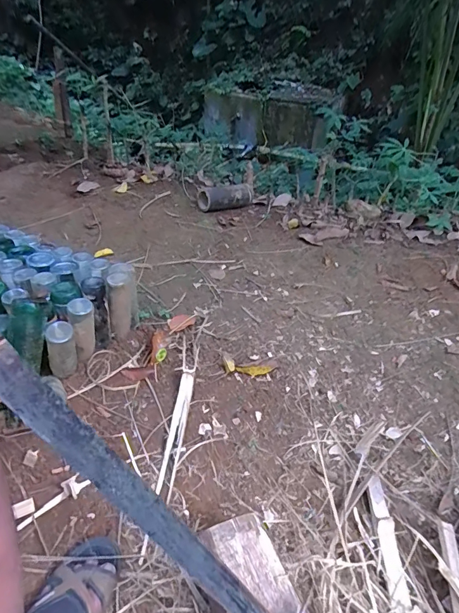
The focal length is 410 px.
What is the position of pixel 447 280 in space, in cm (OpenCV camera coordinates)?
(79.3, -9.6, 148.2)

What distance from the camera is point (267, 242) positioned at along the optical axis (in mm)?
1683

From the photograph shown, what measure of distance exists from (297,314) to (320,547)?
0.679 metres

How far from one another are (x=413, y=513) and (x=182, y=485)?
46.6cm

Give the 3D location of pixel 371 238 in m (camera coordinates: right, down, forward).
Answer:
(0.617, -0.294, 1.771)

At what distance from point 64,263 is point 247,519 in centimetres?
77.8

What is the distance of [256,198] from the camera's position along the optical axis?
2042 mm

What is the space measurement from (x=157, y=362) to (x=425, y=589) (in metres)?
0.724

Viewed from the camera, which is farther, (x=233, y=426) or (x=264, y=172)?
(x=264, y=172)

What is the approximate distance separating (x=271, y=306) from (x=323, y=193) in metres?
1.741

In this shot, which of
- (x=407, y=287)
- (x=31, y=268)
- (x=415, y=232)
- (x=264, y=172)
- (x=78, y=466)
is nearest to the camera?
(x=78, y=466)

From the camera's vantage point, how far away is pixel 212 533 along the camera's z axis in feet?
2.131

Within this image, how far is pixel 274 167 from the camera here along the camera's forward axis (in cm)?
268.2

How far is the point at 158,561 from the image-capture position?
715 millimetres

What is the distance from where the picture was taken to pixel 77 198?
6.570 ft

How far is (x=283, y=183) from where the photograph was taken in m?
2.740

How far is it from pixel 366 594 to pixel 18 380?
0.668 m

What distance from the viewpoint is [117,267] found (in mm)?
1084

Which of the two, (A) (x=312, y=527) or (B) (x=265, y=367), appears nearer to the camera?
(A) (x=312, y=527)

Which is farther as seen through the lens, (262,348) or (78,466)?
(262,348)

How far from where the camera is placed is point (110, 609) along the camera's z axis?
66.2 cm

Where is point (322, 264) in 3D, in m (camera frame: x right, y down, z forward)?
(0.353, -0.160, 1.546)

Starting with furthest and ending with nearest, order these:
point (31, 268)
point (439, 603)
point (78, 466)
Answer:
point (31, 268) → point (439, 603) → point (78, 466)
